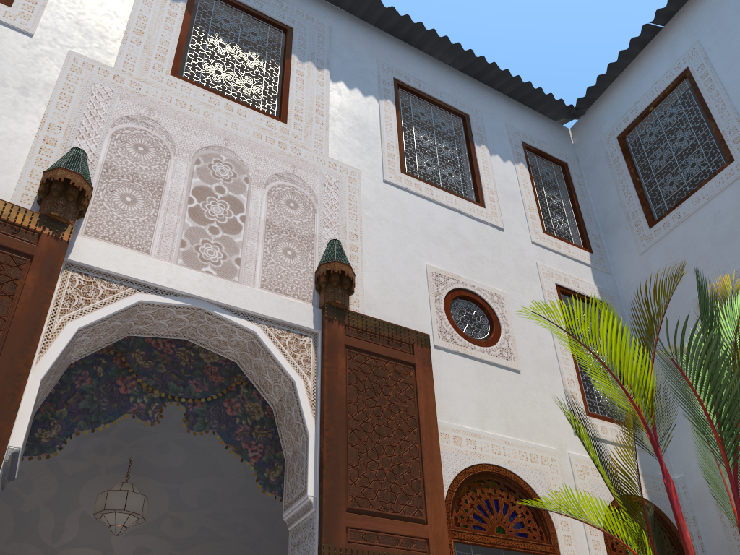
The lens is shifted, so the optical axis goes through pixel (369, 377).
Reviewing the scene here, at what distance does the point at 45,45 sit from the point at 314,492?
2435 millimetres

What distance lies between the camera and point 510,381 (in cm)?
340

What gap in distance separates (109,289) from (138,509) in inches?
57.7

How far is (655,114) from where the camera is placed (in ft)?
14.9

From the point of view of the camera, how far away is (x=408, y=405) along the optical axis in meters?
2.88

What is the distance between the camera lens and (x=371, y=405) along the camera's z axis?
277cm

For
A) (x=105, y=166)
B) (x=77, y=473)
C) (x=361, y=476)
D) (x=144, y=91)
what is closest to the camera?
(x=361, y=476)

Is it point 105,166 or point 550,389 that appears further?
point 550,389

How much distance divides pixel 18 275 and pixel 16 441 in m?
0.62

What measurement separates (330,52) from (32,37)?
6.10 ft

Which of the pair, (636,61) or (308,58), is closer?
(308,58)

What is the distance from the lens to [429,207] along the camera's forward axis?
12.6 ft

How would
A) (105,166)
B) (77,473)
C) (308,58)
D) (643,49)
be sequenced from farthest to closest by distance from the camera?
(643,49) > (77,473) > (308,58) > (105,166)

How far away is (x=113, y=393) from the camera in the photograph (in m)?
2.60

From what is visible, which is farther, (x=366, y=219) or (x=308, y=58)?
(x=308, y=58)

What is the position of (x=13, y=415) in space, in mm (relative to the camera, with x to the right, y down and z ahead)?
(-1144, 121, 2031)

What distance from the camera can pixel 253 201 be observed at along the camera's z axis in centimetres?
312

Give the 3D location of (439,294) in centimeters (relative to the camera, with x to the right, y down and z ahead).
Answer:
(38, -45, 346)

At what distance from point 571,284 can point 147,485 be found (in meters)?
3.25

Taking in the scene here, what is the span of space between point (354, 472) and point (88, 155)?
180cm

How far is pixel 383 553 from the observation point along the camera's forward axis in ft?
7.99

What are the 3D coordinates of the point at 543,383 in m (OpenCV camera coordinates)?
(0.97, 0.03, 3.53)

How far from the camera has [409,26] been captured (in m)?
4.59
